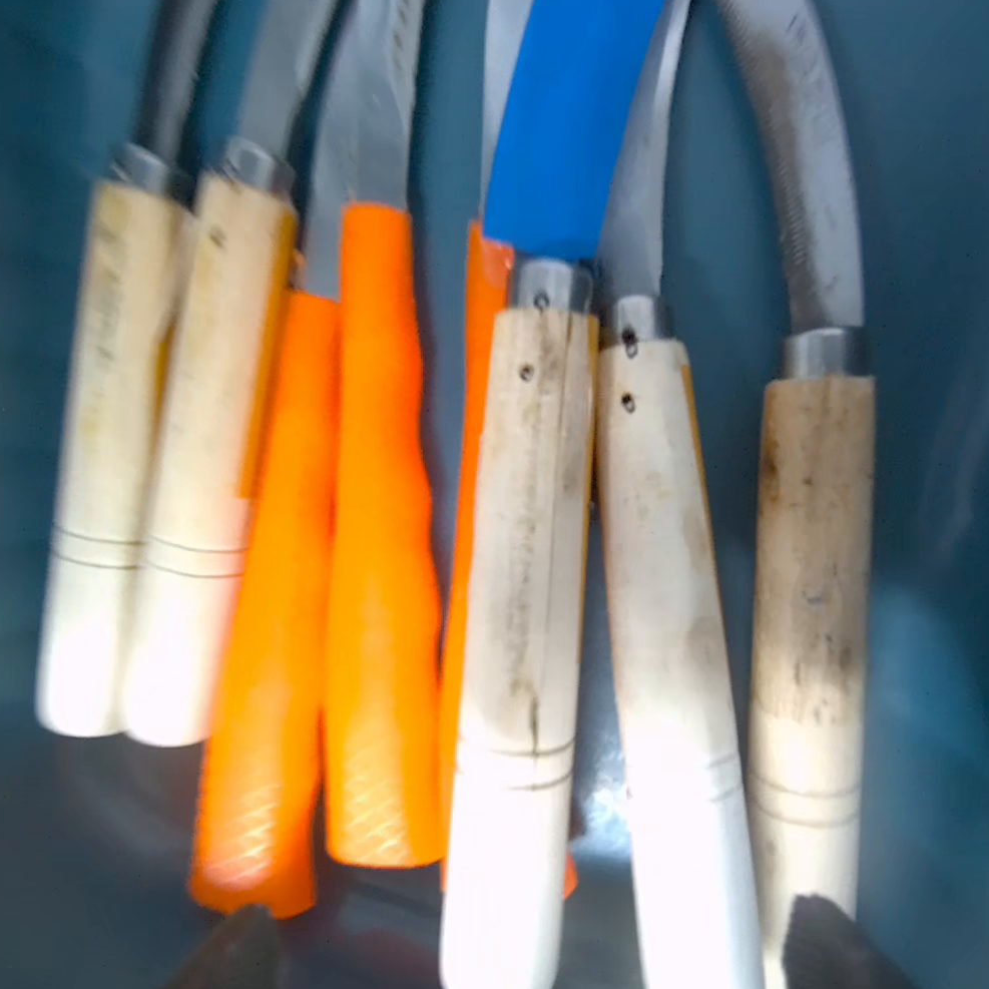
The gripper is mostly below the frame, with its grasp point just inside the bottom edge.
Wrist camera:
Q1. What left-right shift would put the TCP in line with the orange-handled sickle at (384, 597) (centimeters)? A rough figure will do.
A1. Left: 3 centimeters

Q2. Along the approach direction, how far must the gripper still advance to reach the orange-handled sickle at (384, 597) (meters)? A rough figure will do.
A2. Approximately 0.08 meters

